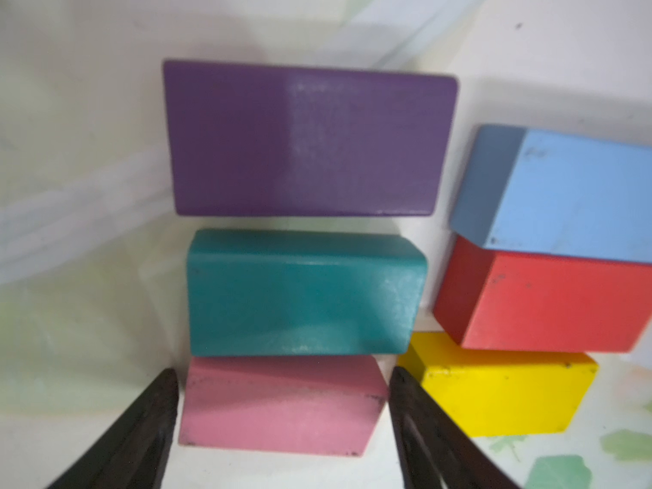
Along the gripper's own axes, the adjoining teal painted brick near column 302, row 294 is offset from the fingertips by 0.4 cm right, 3.9 cm up and 0.4 cm back.
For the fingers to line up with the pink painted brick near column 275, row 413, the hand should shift 0.3 cm left.
